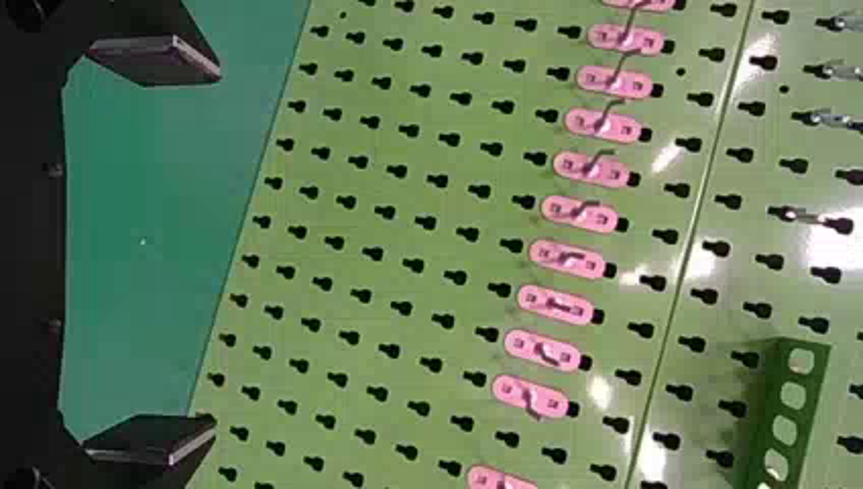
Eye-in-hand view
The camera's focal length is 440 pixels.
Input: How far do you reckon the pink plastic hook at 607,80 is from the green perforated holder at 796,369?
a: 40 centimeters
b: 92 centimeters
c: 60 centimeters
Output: a
